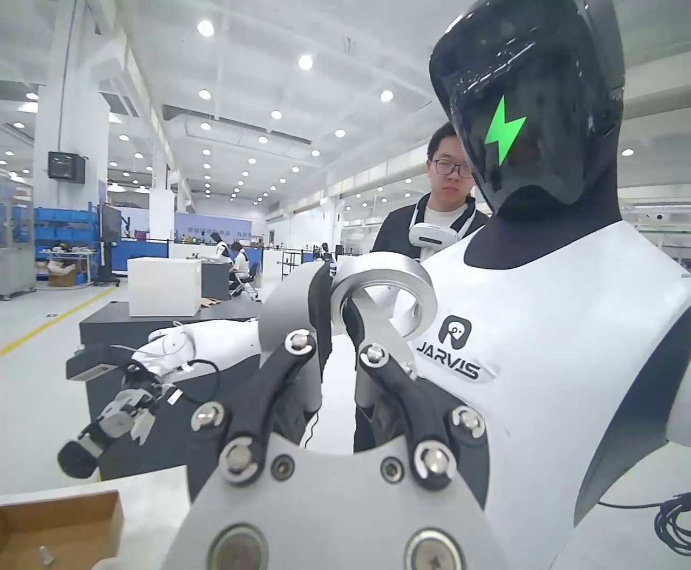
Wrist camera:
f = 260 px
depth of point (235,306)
1481 mm
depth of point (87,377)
354 mm
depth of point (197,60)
4893 mm
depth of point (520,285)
238 mm
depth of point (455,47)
236 mm
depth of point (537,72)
206 mm
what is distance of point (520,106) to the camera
228 mm
